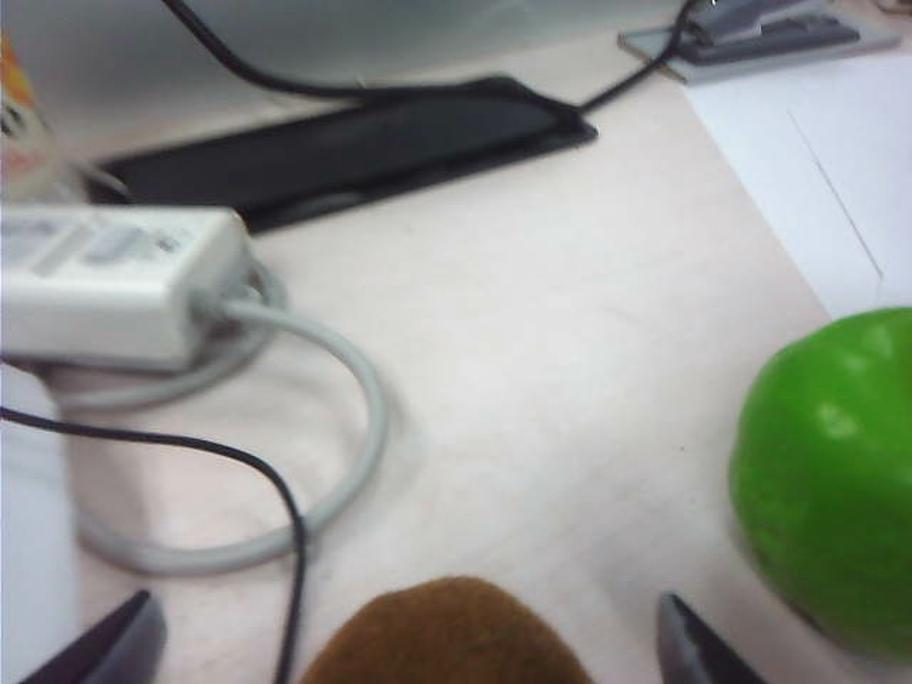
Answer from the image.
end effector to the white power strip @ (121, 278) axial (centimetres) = 12
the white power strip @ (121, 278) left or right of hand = left
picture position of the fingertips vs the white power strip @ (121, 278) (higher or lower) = lower
